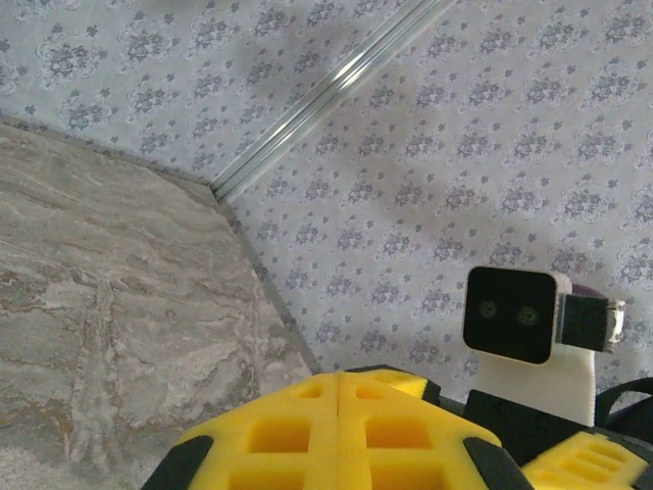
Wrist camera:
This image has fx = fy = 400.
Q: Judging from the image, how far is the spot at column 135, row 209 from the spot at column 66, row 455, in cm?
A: 33.5 cm
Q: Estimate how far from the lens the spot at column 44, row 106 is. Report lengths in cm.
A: 49.1 cm
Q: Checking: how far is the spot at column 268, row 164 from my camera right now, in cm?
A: 80.2 cm
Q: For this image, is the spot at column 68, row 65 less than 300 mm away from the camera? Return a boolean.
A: false
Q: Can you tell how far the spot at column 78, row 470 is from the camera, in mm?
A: 305 mm
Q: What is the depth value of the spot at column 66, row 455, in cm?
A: 30.5 cm
